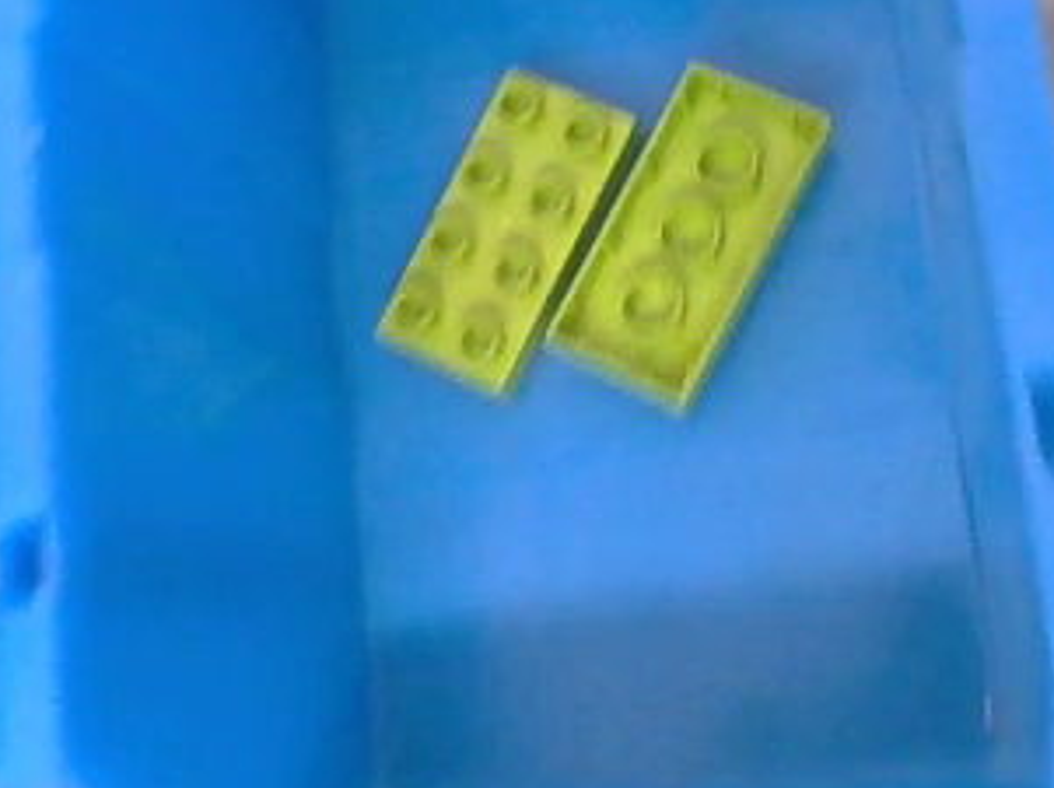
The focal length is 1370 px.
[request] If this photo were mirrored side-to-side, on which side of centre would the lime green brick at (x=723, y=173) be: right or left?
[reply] left
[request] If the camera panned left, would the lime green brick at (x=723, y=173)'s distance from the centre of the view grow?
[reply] yes
